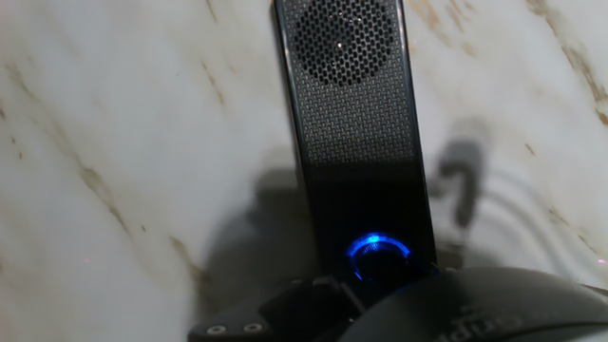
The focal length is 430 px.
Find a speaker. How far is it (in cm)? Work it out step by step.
Location: (343, 42)
Edges: (297, 147), (418, 131)
Size in pixels = sqrt((418 - 297)^2 + (147 - 131)^2) = 122 px
Real size ≈ 5.8 cm
Depth = focal length * real size / size in pixels = 430 * 5.8 / 122 = 20.4 cm
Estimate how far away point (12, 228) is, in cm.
27.8
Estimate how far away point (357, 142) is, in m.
0.207
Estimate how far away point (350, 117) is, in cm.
20.5
